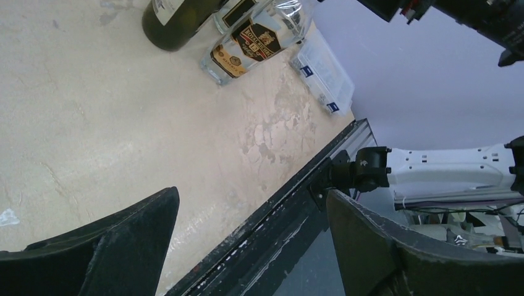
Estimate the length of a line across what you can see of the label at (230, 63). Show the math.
Physical size: about 5.9 cm
Edge pixels: (214, 49), (242, 74)
Apparent size = sqrt((242 - 214)^2 + (74 - 49)^2) = 38 px
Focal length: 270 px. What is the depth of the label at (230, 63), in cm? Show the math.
Distance = focal length * physical size / apparent size = 270 * 5.9 / 38 = 41.9 cm
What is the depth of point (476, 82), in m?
0.639
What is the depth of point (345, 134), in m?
0.762
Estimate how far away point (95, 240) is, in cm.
7.6
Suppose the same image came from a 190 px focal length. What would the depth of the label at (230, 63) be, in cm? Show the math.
Distance = focal length * physical size / apparent size = 190 * 5.9 / 38 = 29.5 cm
